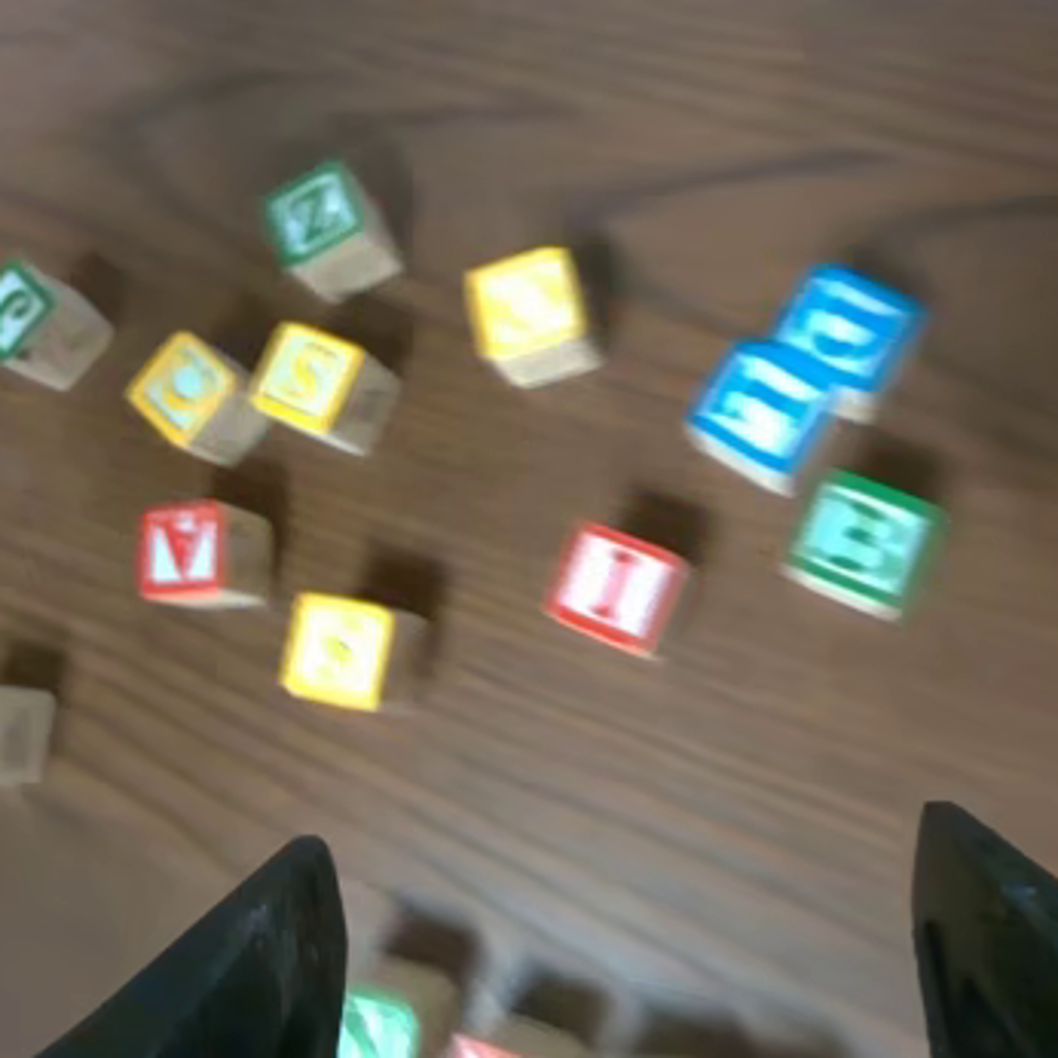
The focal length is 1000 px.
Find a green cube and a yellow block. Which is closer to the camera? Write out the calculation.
Green cube: pixel (869, 533), depth ~ 26.7 cm
Yellow block: pixel (524, 292), depth ~ 30.2 cm
Comparison: 26.7 < 30.2
Answer: green cube
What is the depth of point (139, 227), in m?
0.376
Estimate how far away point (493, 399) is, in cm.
33.1
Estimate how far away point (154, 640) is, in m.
0.345
